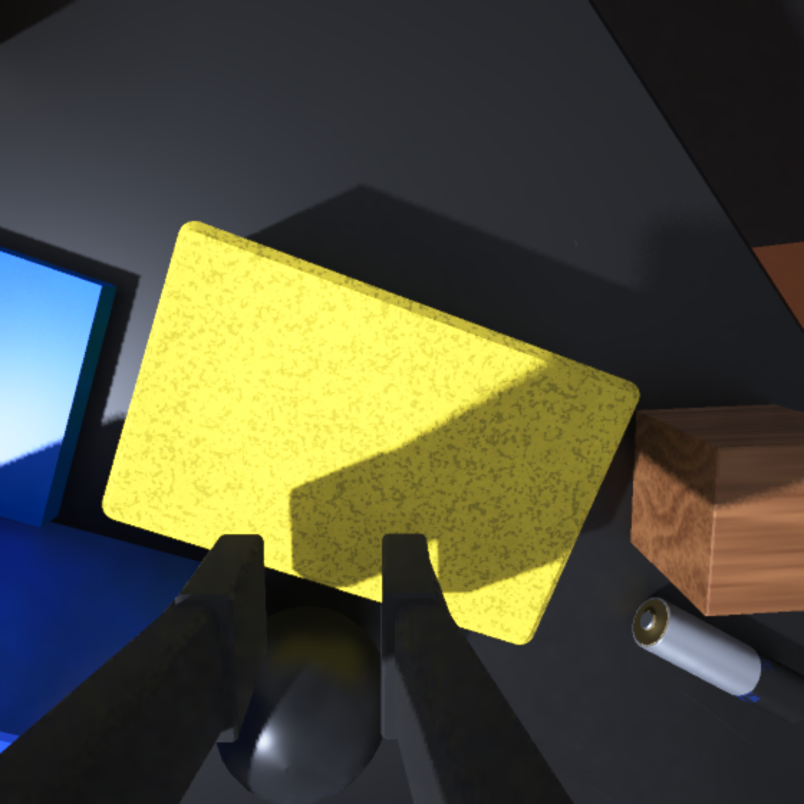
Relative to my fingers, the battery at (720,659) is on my right.
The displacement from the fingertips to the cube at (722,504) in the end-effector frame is eight centimetres to the right, one centimetre up and one centimetre forward.
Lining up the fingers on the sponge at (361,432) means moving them one centimetre to the right and three centimetres up.
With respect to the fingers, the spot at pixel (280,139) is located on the left.
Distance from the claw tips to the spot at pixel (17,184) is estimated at twelve centimetres.
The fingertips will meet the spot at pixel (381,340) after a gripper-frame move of one centimetre to the right, four centimetres up and one centimetre forward.
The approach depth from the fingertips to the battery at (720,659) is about four centimetres.
